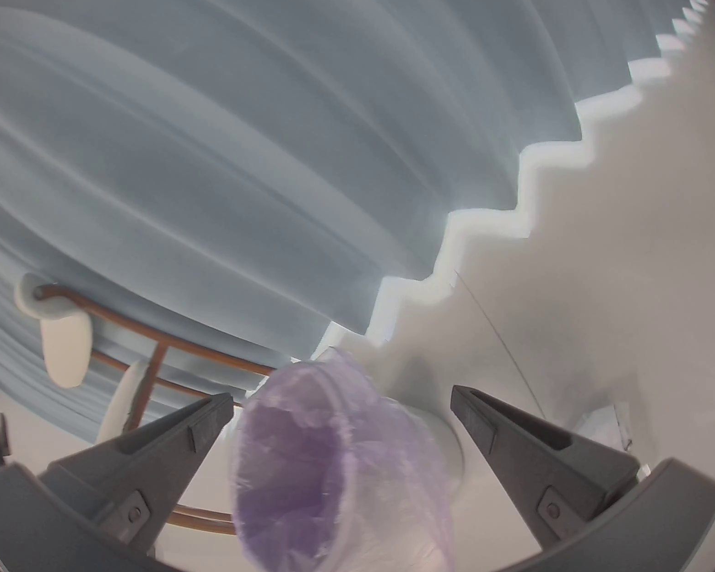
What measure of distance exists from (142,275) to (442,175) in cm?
60.7

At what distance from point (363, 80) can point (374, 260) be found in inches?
12.23

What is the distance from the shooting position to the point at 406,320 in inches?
19.06

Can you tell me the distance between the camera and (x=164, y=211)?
270 mm

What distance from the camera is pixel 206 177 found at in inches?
12.25

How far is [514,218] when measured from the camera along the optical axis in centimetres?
38.9

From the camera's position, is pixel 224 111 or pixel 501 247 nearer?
pixel 224 111

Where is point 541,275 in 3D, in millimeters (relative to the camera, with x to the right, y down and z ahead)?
(287, -14, 314)

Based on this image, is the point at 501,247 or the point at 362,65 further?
the point at 501,247

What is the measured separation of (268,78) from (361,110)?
144 mm

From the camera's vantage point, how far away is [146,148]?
0.248 metres

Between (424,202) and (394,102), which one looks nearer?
(394,102)

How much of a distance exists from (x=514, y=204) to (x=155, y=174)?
1.888 ft

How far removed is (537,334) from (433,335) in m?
0.179

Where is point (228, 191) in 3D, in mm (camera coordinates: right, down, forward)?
(-208, -153, 334)

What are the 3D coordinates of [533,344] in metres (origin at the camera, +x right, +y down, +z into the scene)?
(0.249, 0.083, 0.286)

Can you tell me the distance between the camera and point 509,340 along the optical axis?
0.315 m

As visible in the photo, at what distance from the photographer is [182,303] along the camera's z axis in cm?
42.3

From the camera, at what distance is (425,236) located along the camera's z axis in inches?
16.21

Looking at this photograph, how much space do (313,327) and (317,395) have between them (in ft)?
1.319

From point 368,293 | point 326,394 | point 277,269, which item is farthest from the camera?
point 368,293

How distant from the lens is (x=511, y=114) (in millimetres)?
324

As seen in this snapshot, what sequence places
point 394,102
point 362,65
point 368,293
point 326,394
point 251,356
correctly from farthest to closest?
1. point 251,356
2. point 368,293
3. point 394,102
4. point 362,65
5. point 326,394
